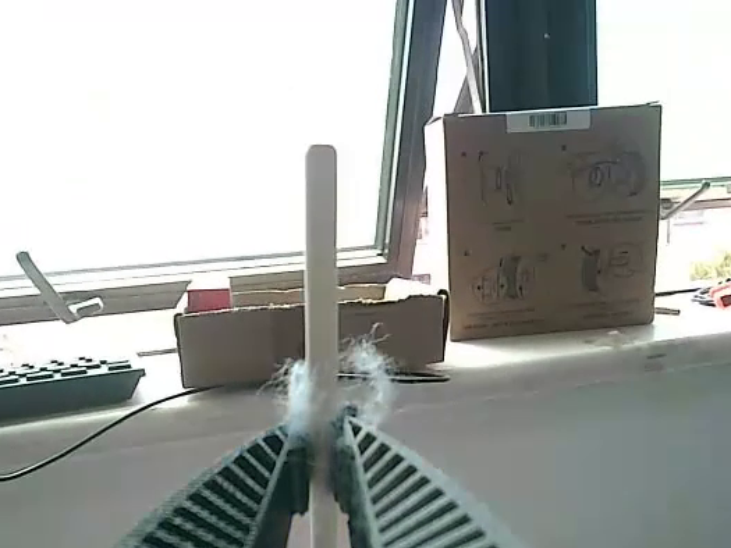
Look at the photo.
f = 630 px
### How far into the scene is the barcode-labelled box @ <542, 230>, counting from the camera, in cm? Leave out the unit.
53.0

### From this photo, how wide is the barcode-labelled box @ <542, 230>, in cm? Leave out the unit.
18.3

